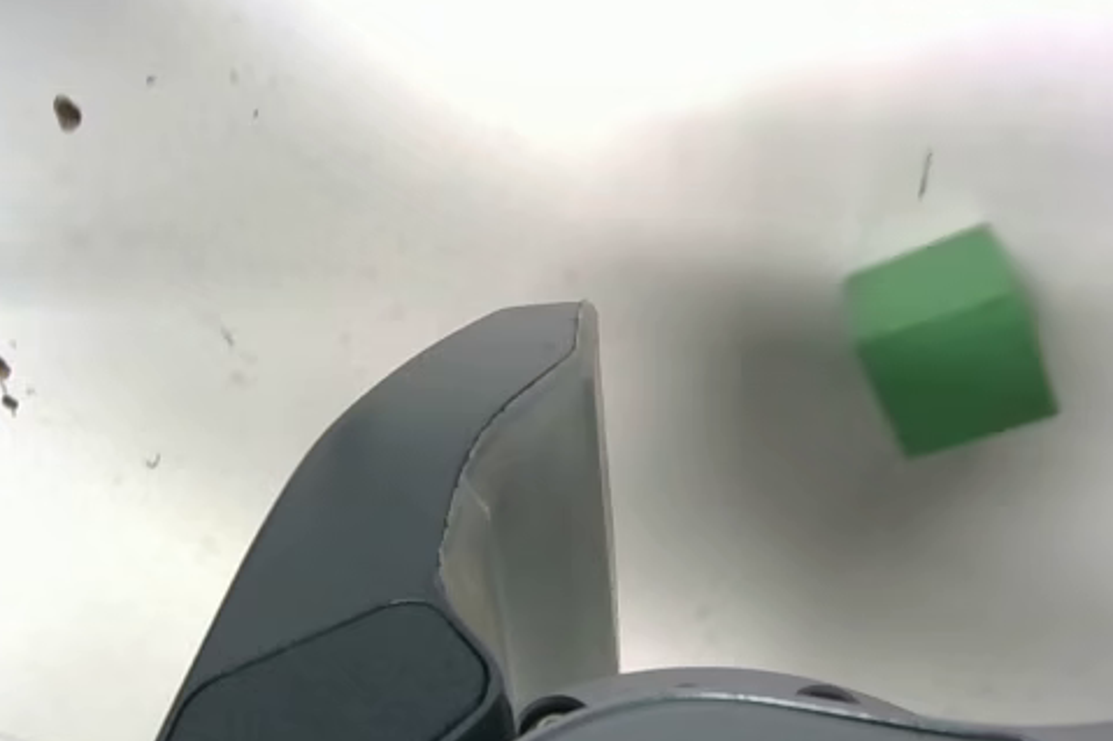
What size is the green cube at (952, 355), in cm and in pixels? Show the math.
Actual size ≈ 5.3 cm
Edge pixels: (917, 249), (979, 437)
Apparent size = √((979 - 917)² + (437 - 249)²) = 198 px
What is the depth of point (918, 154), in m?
0.24
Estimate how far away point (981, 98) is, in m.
0.23
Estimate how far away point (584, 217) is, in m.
0.26
